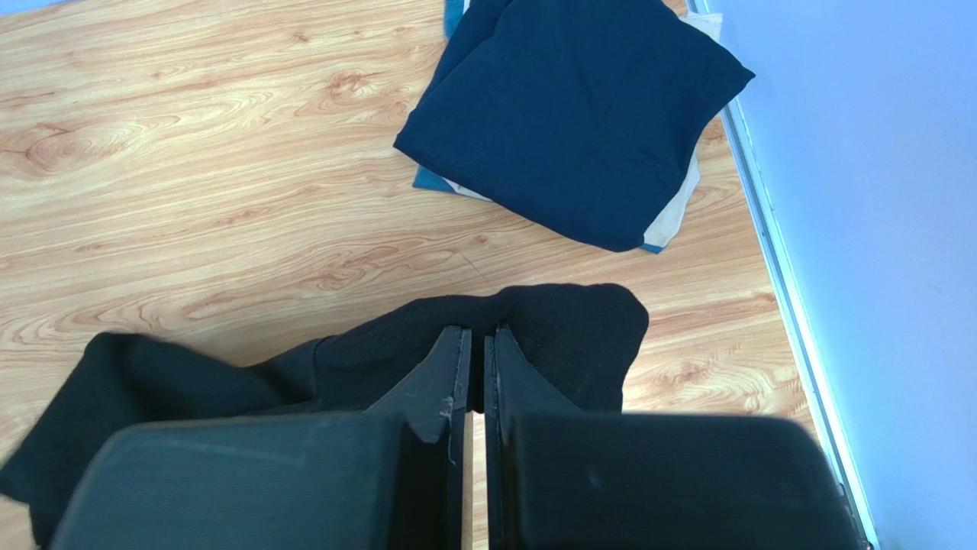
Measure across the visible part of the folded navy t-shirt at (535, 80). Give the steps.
Physical span ≈ 22.4 cm
Edge pixels: (452, 35), (688, 164)
Apparent span = sqrt((688 - 452)^2 + (164 - 35)^2) = 269 px
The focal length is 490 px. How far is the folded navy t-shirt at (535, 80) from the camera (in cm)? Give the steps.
Distance from the camera = focal length * physical span / apparent span = 490 * 22.4 / 269 = 40.8 cm
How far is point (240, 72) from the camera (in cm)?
49.3
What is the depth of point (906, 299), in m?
0.385
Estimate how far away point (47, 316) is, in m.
0.457
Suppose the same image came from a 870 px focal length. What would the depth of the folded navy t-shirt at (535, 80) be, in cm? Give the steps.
Distance from the camera = focal length * physical span / apparent span = 870 * 22.4 / 269 = 72.4 cm
